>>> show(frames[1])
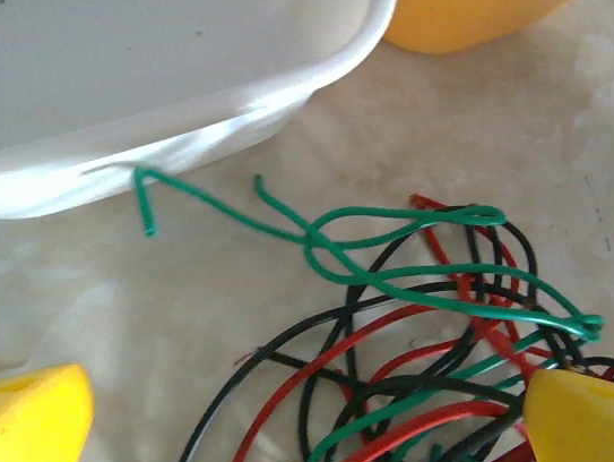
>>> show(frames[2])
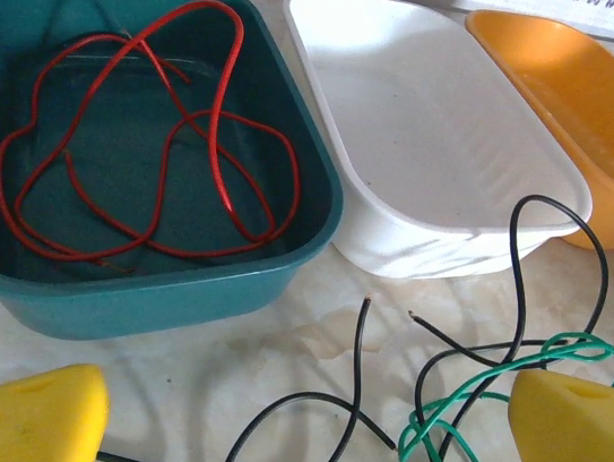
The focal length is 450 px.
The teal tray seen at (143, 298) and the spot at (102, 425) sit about 7.2cm from each other.
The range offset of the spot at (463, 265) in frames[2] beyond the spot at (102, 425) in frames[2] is 16.6cm.
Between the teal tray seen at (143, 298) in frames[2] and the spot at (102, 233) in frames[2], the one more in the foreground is the teal tray seen at (143, 298) in frames[2].
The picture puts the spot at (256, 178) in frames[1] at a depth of 16.7cm.
